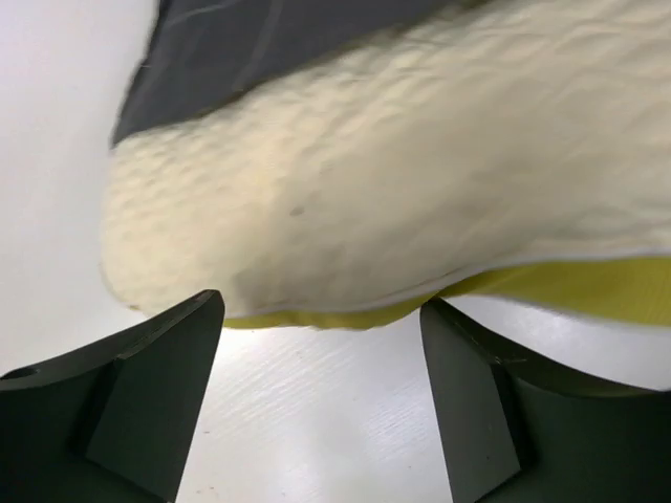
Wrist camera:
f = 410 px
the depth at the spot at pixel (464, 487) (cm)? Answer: 9.7cm
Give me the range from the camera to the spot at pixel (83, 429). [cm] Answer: 6.9cm
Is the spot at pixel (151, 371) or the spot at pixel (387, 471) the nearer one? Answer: the spot at pixel (151, 371)
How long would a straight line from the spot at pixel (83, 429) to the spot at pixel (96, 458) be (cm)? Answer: 0.8cm
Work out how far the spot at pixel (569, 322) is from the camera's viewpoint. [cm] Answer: 34.3cm
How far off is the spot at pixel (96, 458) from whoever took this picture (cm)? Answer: 7.3cm
